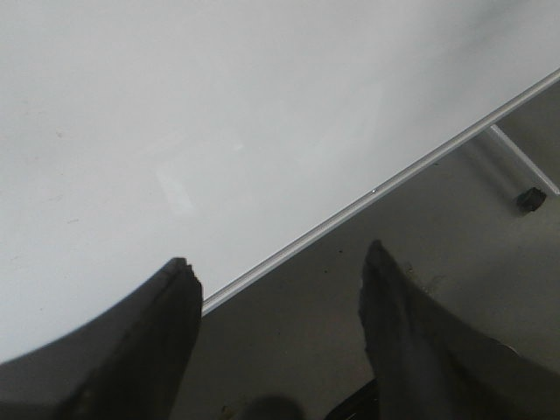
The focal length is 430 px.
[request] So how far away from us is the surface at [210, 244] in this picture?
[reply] around 403 millimeters
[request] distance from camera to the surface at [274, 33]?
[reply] around 332 millimeters
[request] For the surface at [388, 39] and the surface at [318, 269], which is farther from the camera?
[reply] the surface at [318, 269]
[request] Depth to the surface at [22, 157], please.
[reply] around 285 millimeters
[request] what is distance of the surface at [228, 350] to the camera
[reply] around 1048 millimeters
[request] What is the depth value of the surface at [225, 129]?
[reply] around 351 millimeters
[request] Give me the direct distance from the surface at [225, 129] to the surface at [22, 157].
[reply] around 144 millimeters
